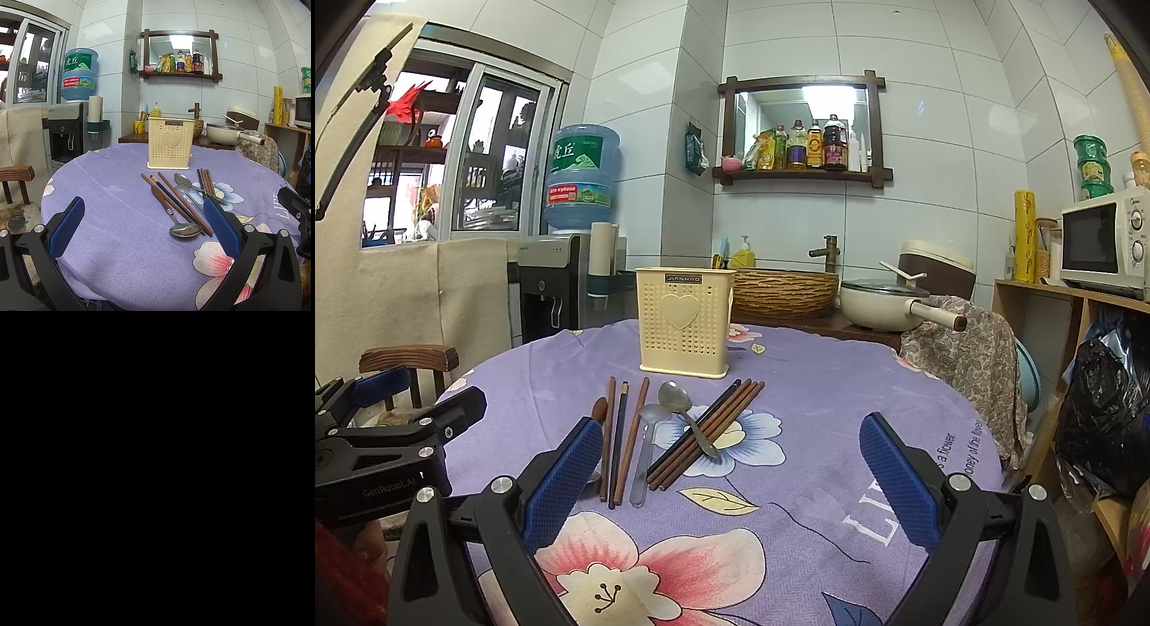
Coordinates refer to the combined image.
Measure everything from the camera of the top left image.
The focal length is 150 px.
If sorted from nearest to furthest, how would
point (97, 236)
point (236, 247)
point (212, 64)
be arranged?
point (236, 247) → point (97, 236) → point (212, 64)

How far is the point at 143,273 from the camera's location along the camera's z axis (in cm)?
12.7

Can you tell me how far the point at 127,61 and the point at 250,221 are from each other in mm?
1207

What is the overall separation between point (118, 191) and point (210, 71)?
128.7 centimetres

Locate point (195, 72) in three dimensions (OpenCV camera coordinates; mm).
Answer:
(360, -710, 1091)

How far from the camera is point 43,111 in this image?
78.9 centimetres

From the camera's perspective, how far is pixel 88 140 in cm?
89.8

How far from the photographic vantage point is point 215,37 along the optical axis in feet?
3.355

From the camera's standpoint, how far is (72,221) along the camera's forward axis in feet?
0.268

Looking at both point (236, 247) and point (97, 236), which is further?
point (97, 236)

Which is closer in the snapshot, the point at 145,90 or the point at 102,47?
the point at 102,47

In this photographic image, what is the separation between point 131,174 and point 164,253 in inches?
10.34

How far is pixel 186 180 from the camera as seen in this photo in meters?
0.358

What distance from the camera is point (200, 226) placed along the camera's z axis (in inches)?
7.46

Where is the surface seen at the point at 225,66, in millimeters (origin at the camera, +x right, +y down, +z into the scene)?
(690, -848, 1104)

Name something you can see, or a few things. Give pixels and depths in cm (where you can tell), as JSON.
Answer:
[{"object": "cream perforated utensil holder", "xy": [170, 143], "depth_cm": 43.4}, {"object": "purple floral cloth", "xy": [108, 191], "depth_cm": 30.1}, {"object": "pot", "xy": [225, 132], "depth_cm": 84.0}, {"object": "wooden-handled spoon", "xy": [183, 230], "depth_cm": 18.5}, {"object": "wooden chair", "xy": [4, 177]}, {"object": "water dispenser", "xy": [69, 134]}]

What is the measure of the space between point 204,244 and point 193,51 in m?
1.507

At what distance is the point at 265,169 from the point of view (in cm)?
43.3
